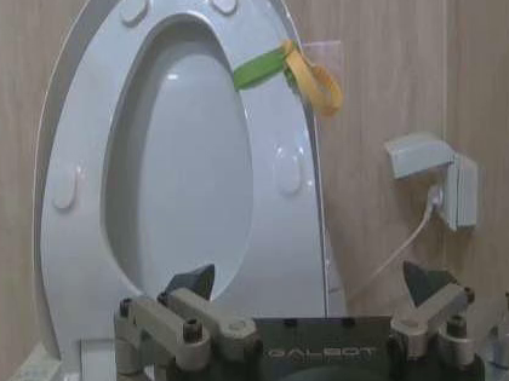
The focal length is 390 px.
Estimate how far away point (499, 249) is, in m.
0.69
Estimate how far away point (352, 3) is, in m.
0.80
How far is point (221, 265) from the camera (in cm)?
53.9
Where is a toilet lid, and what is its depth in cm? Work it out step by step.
Position in the image: (172, 171)
Opposite edges: (36, 157), (313, 134)
Span in the image = sqrt((313 - 36)**2 + (157 - 134)**2) = 278 px
Real span ~ 36.5 cm
Distance from the camera = focal length * real span / span in the image = 390 * 36.5 / 278 = 51.2 cm
